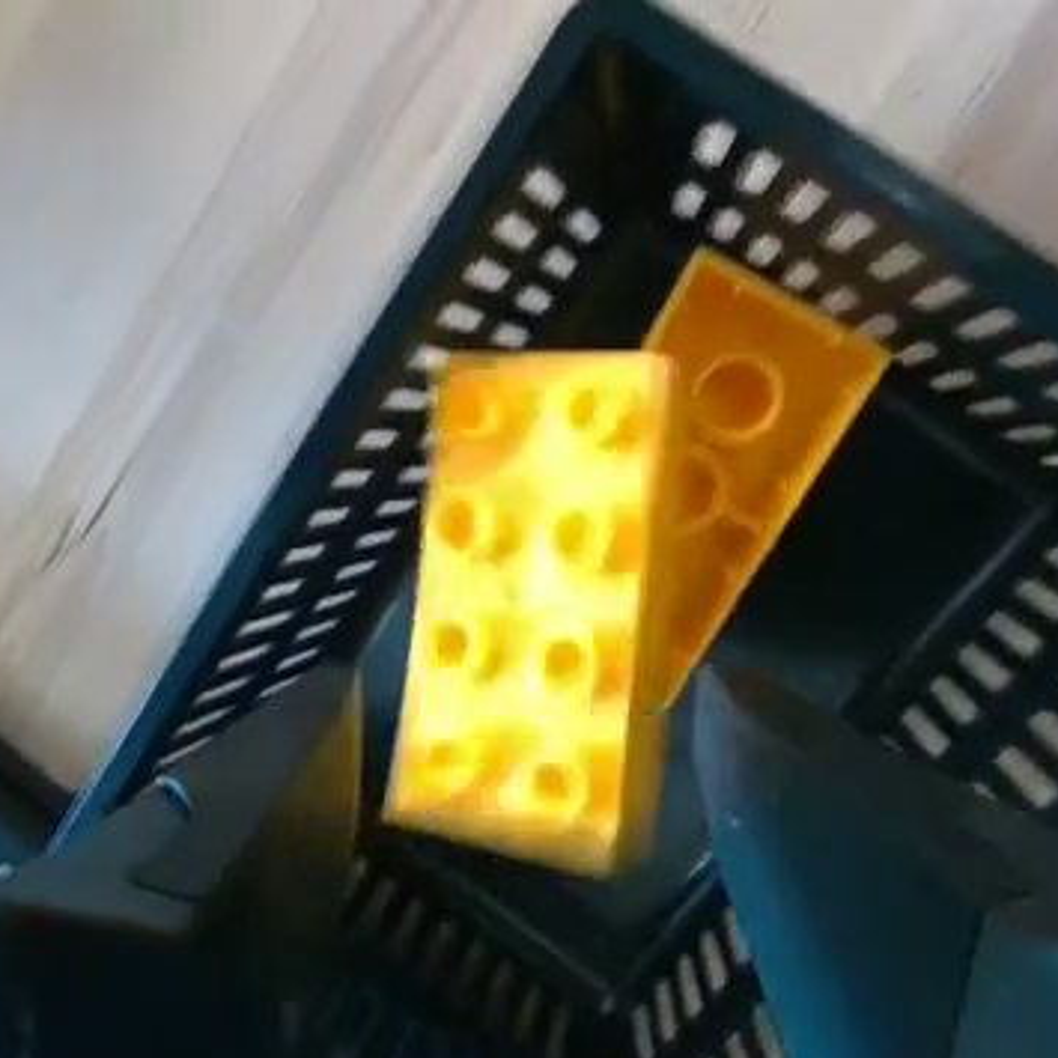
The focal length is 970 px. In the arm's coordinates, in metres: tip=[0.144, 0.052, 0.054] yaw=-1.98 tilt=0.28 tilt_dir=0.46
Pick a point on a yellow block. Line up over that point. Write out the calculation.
Yellow block: pixel (531, 734)
Where the gripper would land: (562, 673)
Gap right in the picture ≈ -0.004 m
Gap up in the picture ≈ -0.008 m
Picture right, in the arm's axes = (cos(yaw), sin(yaw)) = (cos(-1.98), sin(-1.98)) = (-0.398, -0.917)
Picture up, in the arm's axes = (-sin(yaw), cos(yaw)) = (0.917, -0.398)
Move = gap right × picture right + gap up × picture up = -0.004 × (-0.398, -0.917) + (-0.008) × (0.917, -0.398) = (-0.006, 0.007) m
Goal = tip + move = (0.144, 0.052) + (-0.006, 0.007) = (0.138, 0.059) m
Length of the move = √((-0.006)² + 0.007²) = 0.009 m
Lined up already (within 0.02 m)? 0.009 < 0.02, so yes
